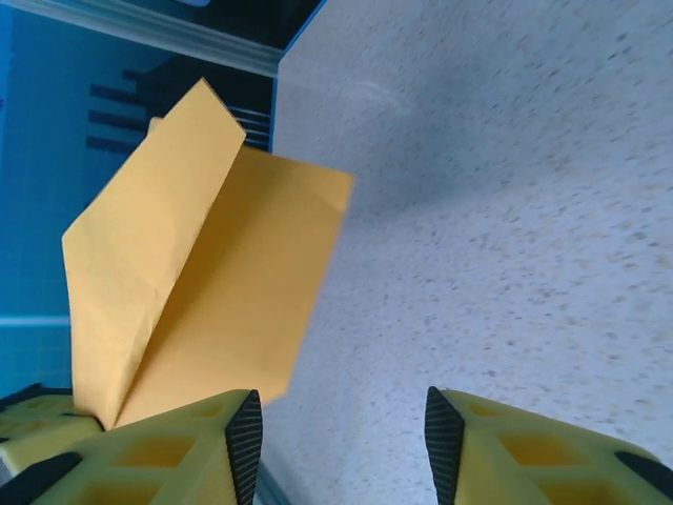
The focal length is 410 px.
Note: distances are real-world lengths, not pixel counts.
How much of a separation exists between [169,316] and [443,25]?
1.055 feet

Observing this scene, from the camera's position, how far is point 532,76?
10.27 inches

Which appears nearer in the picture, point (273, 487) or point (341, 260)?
point (341, 260)

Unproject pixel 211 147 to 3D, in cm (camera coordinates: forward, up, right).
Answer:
(14.2, 3.8, -4.4)

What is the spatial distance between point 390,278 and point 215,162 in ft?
0.879

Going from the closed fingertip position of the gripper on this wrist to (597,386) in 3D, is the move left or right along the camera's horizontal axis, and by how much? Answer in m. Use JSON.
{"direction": "right", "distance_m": 0.134}

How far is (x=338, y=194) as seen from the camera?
180mm

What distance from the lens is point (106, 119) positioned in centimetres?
67.5

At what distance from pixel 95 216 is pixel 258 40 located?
0.690 m

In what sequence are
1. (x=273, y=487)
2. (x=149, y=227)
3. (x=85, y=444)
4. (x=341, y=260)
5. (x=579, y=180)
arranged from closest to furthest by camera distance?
(x=85, y=444), (x=149, y=227), (x=579, y=180), (x=341, y=260), (x=273, y=487)

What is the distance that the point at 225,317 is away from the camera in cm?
17.6

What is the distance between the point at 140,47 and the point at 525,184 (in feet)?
2.295

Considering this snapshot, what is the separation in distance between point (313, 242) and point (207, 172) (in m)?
0.055

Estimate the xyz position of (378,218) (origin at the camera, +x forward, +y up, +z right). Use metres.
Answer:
(0.415, 0.039, 0.040)

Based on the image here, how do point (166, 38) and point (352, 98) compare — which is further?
point (166, 38)

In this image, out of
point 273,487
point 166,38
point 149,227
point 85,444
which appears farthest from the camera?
point 166,38

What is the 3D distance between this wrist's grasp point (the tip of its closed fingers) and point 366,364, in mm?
331

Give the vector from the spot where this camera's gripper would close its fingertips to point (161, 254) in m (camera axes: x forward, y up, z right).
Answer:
(0.062, 0.036, -0.068)

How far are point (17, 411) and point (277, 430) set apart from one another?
46.9 centimetres

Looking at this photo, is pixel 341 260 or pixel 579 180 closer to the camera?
pixel 579 180

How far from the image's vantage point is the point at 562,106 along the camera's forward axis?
24.1cm

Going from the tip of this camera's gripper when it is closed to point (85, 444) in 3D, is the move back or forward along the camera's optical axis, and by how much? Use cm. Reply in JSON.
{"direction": "back", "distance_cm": 2.7}

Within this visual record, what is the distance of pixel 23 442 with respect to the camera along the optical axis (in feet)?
0.596

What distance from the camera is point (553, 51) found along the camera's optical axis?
9.80 inches

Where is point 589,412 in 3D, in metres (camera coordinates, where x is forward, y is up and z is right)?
(0.215, -0.082, 0.133)

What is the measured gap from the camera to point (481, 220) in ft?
0.960

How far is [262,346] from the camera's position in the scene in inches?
7.02
